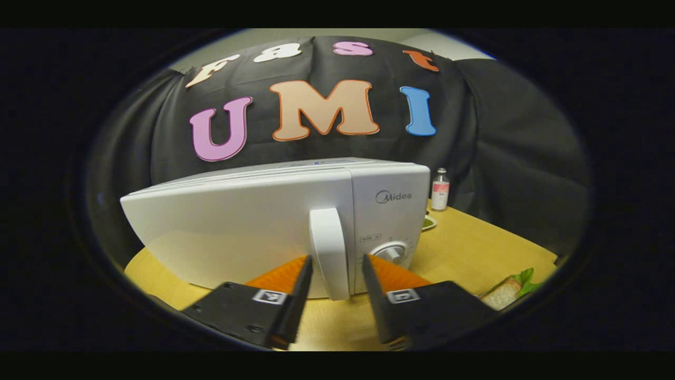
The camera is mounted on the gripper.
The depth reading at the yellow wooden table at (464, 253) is 28 cm.
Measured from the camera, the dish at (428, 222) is 44 cm away.
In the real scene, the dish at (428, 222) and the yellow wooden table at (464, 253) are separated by 17 cm, point to point.
